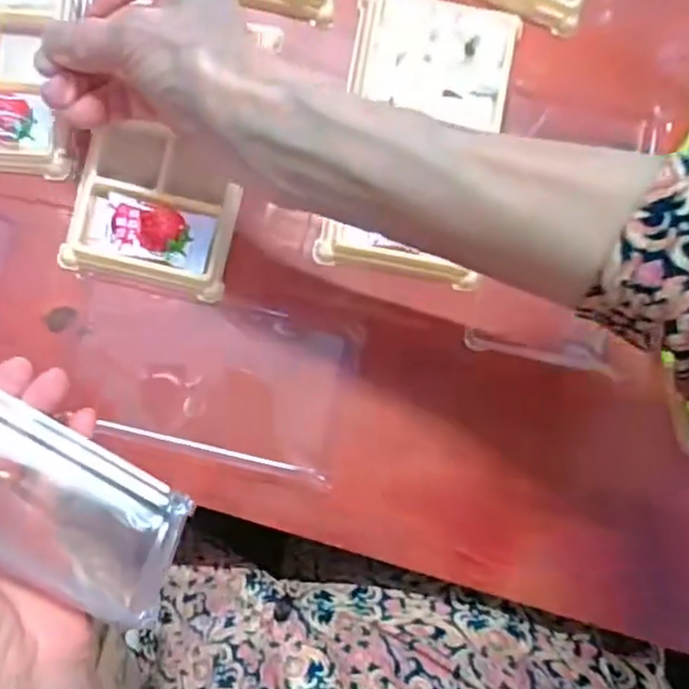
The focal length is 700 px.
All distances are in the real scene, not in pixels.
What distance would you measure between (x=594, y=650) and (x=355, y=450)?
0.163 meters

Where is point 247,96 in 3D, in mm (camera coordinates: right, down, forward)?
(-36, -85, 244)

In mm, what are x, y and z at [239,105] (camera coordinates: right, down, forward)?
(-39, -82, 245)

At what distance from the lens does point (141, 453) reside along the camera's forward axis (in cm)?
32.0

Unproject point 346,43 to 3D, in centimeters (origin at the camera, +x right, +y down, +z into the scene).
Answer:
(-0.4, -15.1, 37.0)

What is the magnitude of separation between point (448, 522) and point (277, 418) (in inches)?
3.95

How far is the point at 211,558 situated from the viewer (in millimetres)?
421

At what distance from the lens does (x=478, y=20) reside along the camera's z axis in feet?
1.227

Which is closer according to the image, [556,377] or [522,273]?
[522,273]

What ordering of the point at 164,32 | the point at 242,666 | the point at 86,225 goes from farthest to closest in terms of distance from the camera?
the point at 242,666
the point at 86,225
the point at 164,32

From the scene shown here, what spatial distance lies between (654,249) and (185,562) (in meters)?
0.324

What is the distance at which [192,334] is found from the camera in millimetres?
339

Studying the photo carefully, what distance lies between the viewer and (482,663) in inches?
13.88

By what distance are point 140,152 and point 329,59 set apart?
111 millimetres

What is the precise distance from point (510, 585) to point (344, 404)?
122mm

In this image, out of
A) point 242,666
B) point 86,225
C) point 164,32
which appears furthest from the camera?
point 242,666

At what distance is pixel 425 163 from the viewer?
24.1 centimetres

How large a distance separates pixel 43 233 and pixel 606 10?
307 mm

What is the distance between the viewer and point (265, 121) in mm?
246

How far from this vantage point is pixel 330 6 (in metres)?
0.361

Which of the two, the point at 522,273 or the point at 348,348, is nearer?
the point at 522,273

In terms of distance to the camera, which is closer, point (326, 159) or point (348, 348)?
point (326, 159)

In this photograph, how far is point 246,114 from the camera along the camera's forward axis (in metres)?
0.246
